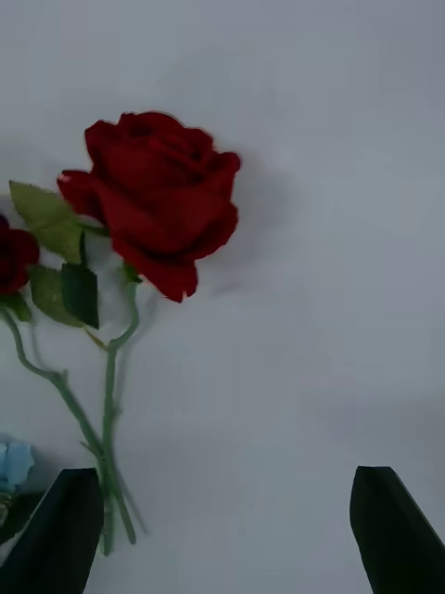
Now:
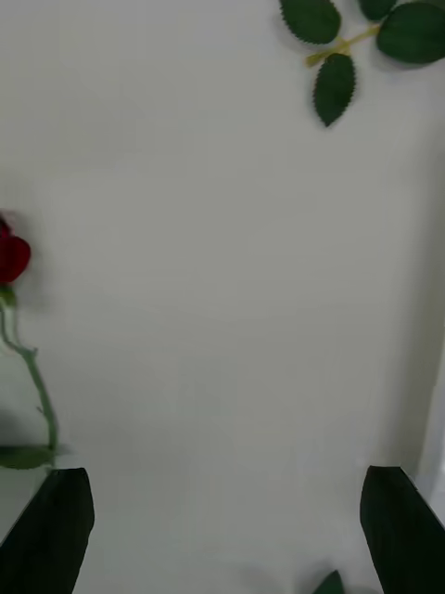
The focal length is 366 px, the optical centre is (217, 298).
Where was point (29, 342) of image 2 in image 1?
[56, 363]
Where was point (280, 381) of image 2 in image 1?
[403, 369]
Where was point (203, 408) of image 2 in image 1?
[297, 418]
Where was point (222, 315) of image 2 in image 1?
[312, 290]
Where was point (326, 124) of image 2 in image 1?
out of view
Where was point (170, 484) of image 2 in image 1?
[262, 516]
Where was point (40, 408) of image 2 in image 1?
[84, 442]
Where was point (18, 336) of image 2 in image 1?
[41, 357]
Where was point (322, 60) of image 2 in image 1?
out of view
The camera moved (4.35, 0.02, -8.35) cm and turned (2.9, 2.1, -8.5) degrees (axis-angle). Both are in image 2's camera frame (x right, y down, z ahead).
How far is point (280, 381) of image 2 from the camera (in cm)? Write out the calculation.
Match in image 1: (403, 369)
Lens distortion: small
Corrected for the turn = (403, 369) rotated by (-2.9, -2.1, 8.5) degrees = (375, 413)
Parallax in x = 375 − 280 = 95 px
Pixels from centre = 375 − 217 = 158 px
Depth = (focal length × move right − pixels from centre × move ahead) / parallax = (366 × 4.35 − 158 × (-8.35)) / 95 = (1592.1 − (-1319.3)) / 95 = 2911.4 / 95 = 30.6 cm
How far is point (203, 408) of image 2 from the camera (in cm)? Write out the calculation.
Match in image 1: (297, 418)
Lens distortion: small
Corrected for the turn = (297, 418) rotated by (-2.9, -2.1, 8.5) degrees = (264, 448)
Parallax in x = 264 − 203 = 61 px
Pixels from centre = 264 − 217 = 47 px
Depth = (focal length × move right − pixels from centre × move ahead) / parallax = (366 × 4.35 − 47 × (-8.35)) / 61 = (1592.1 − (-392.45)) / 61 = 1984.55 / 61 = 32.5 cm
